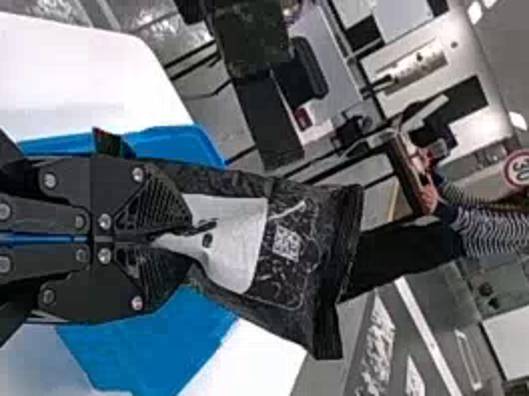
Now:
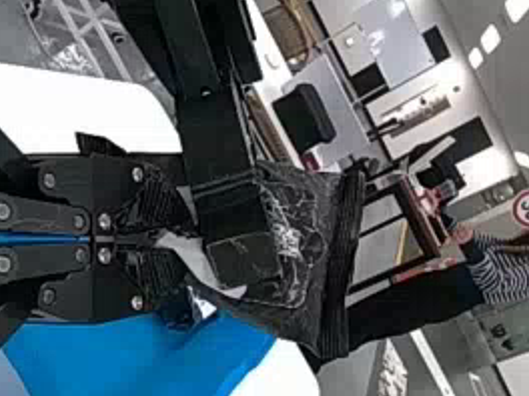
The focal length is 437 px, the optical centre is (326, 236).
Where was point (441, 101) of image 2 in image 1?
[438, 57]
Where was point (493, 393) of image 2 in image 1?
[478, 349]
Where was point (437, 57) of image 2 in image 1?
[436, 10]
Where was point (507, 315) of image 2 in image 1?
[494, 274]
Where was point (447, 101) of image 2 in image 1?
[444, 57]
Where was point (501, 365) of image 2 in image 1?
[487, 322]
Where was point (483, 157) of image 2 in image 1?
[478, 117]
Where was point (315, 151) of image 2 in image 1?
[308, 107]
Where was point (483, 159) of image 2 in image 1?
[478, 119]
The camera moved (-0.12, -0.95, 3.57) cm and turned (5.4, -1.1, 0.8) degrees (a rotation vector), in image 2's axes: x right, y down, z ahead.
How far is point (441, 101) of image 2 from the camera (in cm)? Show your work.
In image 1: (438, 57)
Lens distortion: small
Without the rotation = (438, 57) rotated by (-5.4, 1.1, -0.8) degrees = (441, 101)
Parallax in x = 441 - 441 = 0 px, too small to triangulate
Estimated depth ≈ 651.7 cm
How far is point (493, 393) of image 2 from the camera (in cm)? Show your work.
In image 1: (478, 349)
Lens distortion: small
Without the rotation = (478, 349) rotated by (-5.4, 1.1, -0.8) degrees = (494, 393)
Parallax in x = 494 - 493 = 1 px, too small to triangulate
Estimated depth ≈ 659.6 cm
